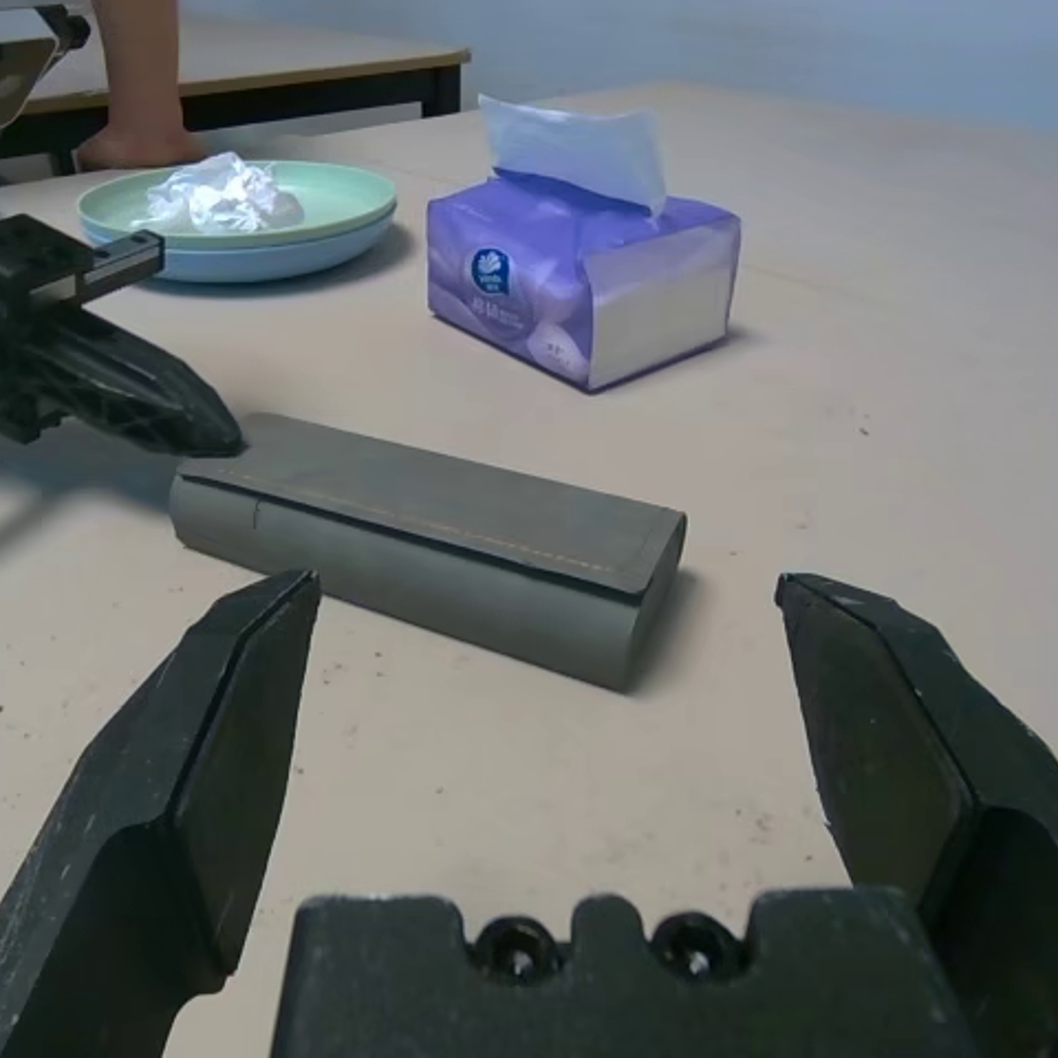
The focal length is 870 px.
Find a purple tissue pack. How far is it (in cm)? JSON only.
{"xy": [585, 281], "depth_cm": 35.4}
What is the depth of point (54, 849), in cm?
7.3
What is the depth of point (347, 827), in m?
0.190
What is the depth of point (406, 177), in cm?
70.7
